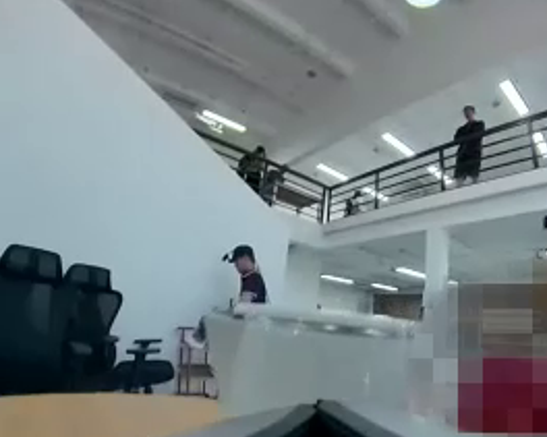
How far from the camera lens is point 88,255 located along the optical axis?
2.317 metres

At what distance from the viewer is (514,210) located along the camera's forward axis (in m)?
2.887

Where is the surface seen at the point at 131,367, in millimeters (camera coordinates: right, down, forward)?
(-1119, 1121, 2181)

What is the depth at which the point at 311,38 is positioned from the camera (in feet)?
15.239

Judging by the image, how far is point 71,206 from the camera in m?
2.295

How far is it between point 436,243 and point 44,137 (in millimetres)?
4315

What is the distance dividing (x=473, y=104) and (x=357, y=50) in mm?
2121

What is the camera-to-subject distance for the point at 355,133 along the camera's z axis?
5482 millimetres

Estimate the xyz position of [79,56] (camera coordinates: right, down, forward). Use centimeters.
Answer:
(-173.8, -144.7, 248.0)

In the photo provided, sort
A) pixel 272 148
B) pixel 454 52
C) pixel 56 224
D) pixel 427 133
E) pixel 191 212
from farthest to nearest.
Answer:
pixel 272 148 → pixel 427 133 → pixel 454 52 → pixel 191 212 → pixel 56 224

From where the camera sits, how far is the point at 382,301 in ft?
20.966

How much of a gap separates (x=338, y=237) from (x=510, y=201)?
2.850 metres

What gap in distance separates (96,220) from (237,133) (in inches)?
180.87

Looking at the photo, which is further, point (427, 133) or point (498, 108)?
point (427, 133)

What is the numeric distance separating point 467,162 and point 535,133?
3.351 ft

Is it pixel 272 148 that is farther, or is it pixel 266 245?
pixel 272 148

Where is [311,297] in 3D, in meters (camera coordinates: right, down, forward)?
(0.753, 1.581, 6.087)

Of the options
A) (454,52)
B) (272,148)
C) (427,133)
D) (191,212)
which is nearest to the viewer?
(191,212)

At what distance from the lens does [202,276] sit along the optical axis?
2937mm

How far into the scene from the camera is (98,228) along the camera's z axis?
2402 mm

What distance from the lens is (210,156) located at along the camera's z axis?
3.211m

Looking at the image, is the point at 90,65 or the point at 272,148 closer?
the point at 90,65

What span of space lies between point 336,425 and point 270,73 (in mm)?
5967
